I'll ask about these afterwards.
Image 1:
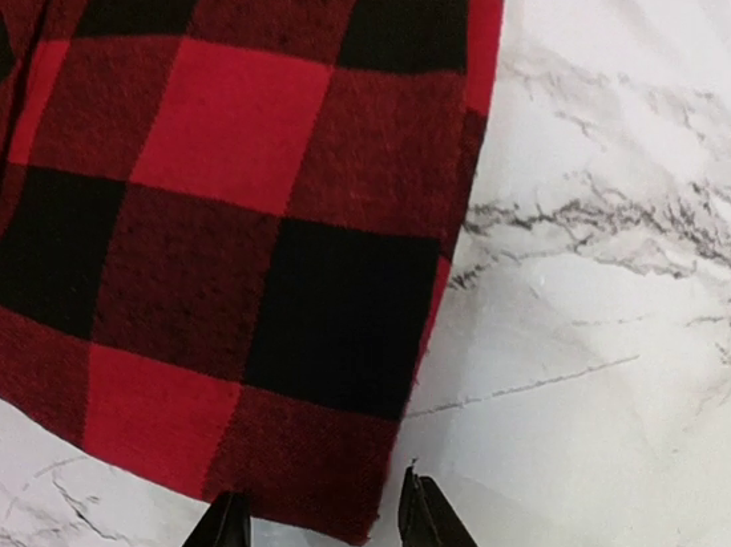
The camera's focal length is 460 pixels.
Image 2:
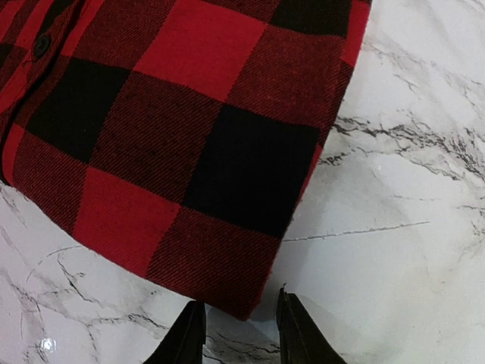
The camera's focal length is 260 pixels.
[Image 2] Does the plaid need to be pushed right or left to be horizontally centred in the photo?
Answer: right
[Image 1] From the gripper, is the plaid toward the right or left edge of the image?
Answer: left
